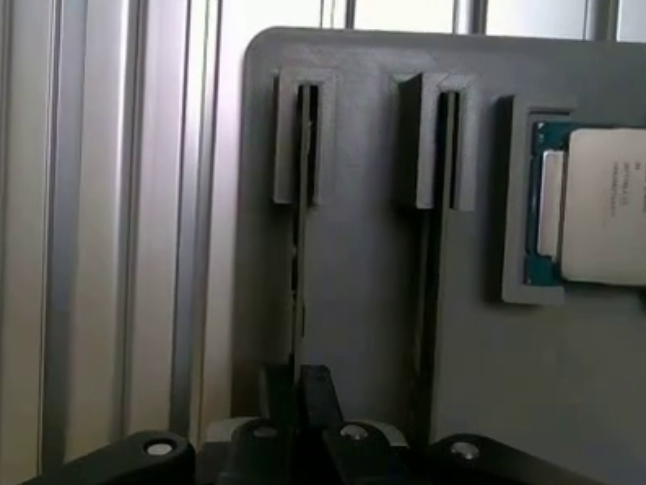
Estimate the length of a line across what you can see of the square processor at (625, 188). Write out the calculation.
Actual size ≈ 4.3 cm
Endpoints: (622, 285), (627, 127)
Size in the image = √((627 - 622)² + (285 - 127)²) = 158 px
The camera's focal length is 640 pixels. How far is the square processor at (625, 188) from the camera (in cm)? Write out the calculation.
Depth = focal length · actual size / size in the image = 640 · 4.3 / 158 = 17.4 cm
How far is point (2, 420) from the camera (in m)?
0.194
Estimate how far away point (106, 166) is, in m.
0.192
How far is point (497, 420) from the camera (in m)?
0.187
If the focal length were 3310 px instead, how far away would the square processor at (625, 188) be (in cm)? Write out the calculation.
Depth = focal length · actual size / size in the image = 3310 · 4.3 / 158 = 90.1 cm
